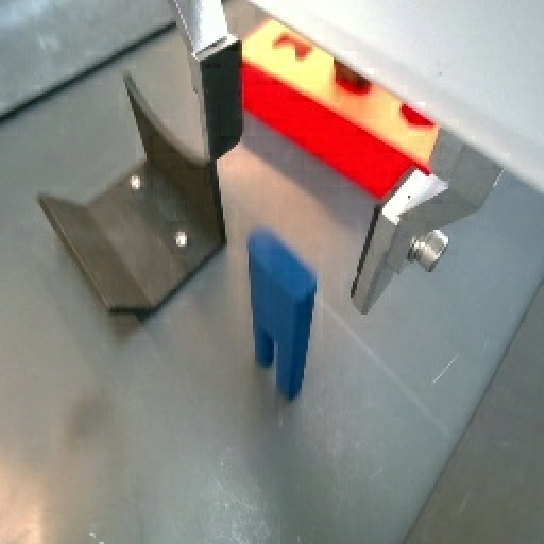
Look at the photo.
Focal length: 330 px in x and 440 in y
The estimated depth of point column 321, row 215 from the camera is 31.1 cm.
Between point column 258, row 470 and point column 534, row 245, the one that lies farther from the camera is point column 534, row 245.
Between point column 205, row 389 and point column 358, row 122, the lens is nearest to point column 205, row 389.
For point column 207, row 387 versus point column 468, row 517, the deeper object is point column 207, row 387.
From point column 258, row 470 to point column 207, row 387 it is 5.7 cm.
